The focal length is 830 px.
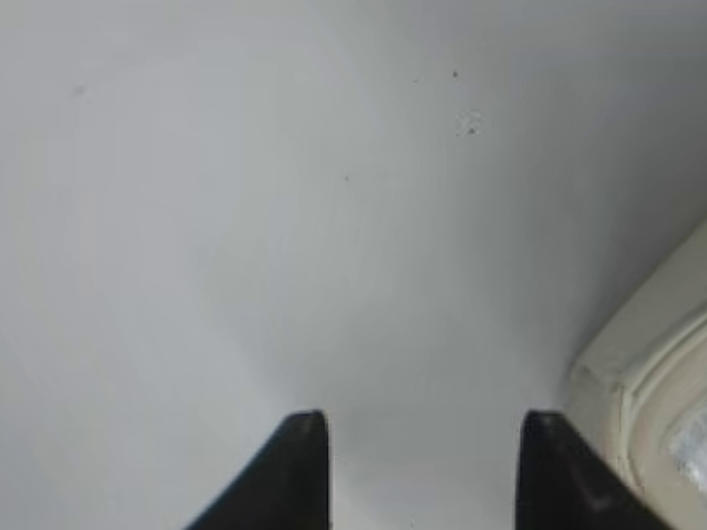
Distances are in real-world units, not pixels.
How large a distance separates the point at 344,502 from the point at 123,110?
0.738ft

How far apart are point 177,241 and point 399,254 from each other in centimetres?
11.3

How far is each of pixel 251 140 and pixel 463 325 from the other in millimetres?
140

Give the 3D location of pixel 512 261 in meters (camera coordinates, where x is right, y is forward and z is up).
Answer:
(0.075, 0.388, 0.002)

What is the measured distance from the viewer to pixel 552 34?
38.9 cm

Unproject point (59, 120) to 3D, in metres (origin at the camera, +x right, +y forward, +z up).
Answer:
(-0.151, 0.438, 0.075)

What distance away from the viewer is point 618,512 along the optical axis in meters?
0.088

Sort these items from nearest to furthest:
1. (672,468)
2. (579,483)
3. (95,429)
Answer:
(579,483), (672,468), (95,429)

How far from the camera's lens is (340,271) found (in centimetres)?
40.5

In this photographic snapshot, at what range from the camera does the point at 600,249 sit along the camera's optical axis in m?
0.380

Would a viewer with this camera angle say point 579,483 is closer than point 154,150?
Yes

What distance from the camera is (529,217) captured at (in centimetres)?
38.7

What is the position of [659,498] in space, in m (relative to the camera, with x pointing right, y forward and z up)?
(0.133, 0.359, -0.102)

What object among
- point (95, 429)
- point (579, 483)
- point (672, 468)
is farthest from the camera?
point (95, 429)

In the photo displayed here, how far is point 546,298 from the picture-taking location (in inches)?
15.12

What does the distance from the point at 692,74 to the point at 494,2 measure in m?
0.099

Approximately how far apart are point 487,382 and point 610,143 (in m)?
0.126

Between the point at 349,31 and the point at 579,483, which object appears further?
the point at 349,31

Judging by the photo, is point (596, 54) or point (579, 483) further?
point (596, 54)

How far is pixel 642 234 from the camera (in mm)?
376

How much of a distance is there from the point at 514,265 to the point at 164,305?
17.5 centimetres

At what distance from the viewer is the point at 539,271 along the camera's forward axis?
0.385 meters

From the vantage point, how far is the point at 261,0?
1.374ft
